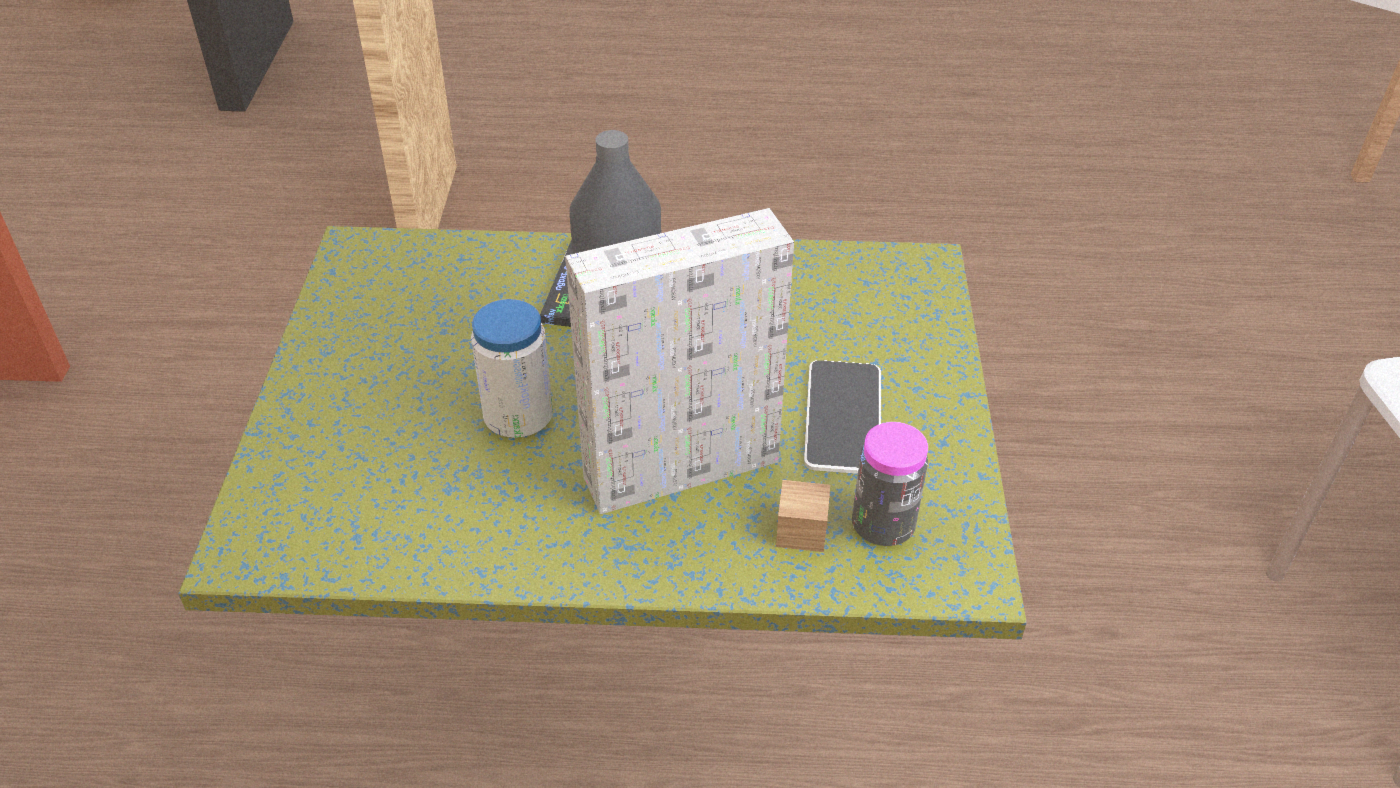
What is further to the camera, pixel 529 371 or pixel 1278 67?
pixel 1278 67

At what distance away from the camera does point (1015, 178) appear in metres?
2.955

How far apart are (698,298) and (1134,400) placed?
60.91 inches

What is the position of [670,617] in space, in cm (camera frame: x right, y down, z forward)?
(-2.7, 20.7, 119.9)

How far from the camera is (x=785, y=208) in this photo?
2.866 metres

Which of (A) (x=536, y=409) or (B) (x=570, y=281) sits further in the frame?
(A) (x=536, y=409)

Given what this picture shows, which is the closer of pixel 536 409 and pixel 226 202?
pixel 536 409

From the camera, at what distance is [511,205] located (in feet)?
9.404

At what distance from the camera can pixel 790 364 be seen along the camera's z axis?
142.9 centimetres

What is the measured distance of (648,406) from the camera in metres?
1.194

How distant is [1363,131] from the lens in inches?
122.30

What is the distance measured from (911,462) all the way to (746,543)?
186 mm

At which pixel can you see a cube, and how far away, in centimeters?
(803, 515), 121.2 centimeters

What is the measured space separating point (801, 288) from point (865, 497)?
38.7cm

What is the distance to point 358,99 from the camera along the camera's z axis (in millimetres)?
3177

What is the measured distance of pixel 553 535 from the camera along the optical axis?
125.2 centimetres

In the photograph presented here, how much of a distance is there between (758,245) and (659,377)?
153 millimetres

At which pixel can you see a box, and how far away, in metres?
[680,356], 1.166 metres

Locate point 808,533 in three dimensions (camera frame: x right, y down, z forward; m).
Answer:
(0.103, 0.132, 1.223)
